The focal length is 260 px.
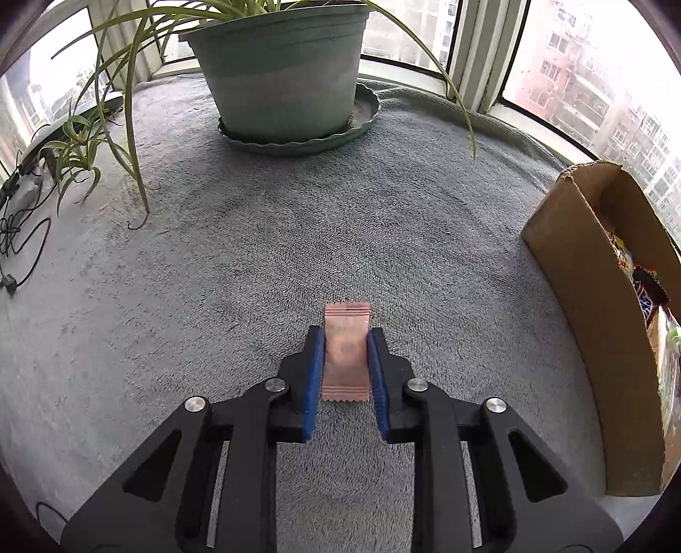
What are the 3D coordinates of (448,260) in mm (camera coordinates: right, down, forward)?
(64, -5, 148)

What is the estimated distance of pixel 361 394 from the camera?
0.111 m

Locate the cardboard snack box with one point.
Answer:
(596, 297)

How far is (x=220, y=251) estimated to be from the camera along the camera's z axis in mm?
150

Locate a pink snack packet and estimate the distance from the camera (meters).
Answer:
[346, 353], 0.119 meters

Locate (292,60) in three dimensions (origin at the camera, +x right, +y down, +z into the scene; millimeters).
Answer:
(-30, -128, 121)

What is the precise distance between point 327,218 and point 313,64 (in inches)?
4.10

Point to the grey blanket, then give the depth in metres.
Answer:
(255, 263), 0.146 metres

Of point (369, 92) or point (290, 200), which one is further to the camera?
point (369, 92)

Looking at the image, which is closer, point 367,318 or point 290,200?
point 367,318

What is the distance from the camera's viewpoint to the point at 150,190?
180 mm

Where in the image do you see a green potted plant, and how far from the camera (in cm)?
(280, 72), 12.8 cm

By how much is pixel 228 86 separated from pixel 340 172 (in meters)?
0.106

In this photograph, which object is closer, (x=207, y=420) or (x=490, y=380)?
(x=207, y=420)

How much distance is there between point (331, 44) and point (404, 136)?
0.354 feet

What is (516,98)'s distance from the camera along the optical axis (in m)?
0.210

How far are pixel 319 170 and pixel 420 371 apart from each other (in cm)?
14.8

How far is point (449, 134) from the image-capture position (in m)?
0.212

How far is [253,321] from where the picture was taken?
0.426 feet

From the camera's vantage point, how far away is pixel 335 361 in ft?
0.386

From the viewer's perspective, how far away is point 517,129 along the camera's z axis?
0.678 feet
